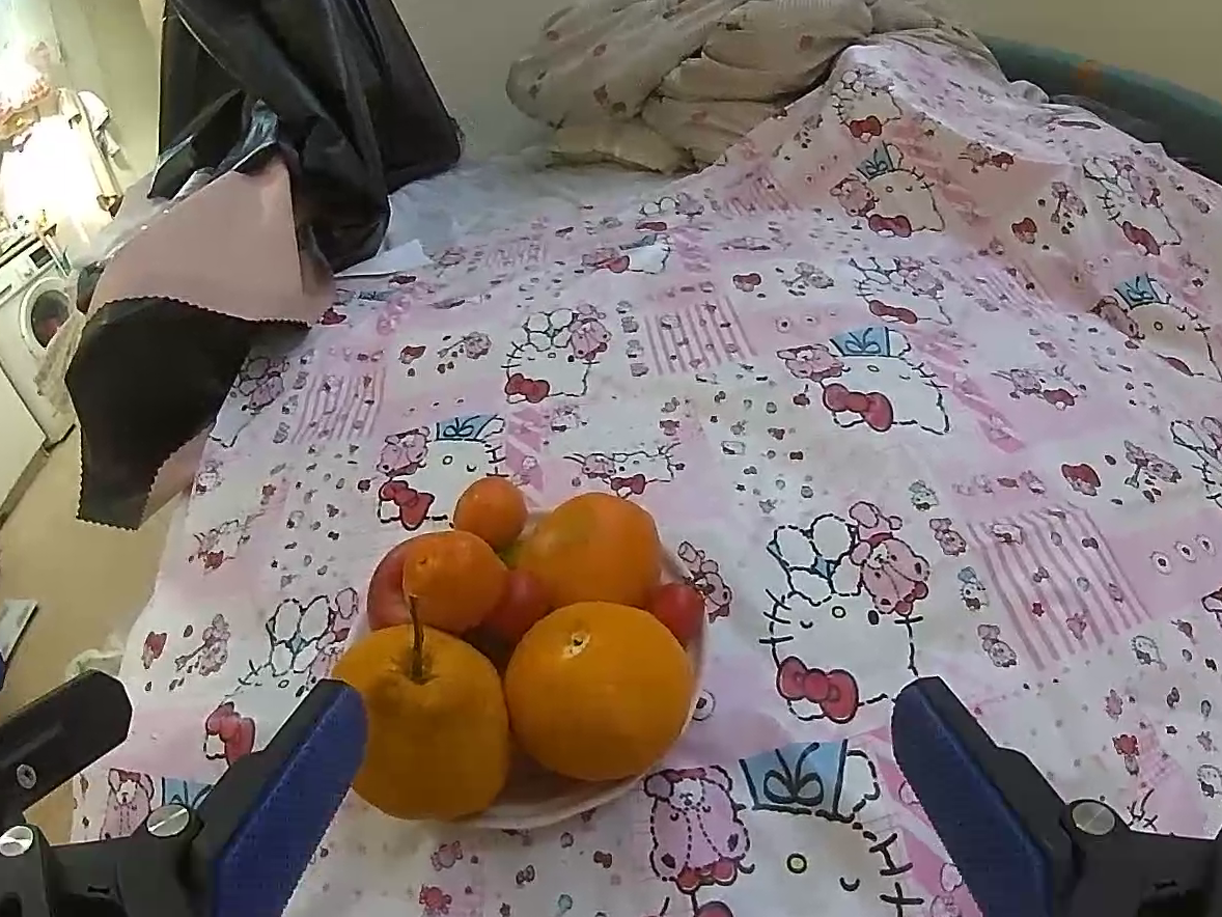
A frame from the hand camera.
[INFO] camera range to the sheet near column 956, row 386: 43 cm
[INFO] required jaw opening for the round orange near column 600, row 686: 8 cm
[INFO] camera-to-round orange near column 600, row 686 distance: 24 cm
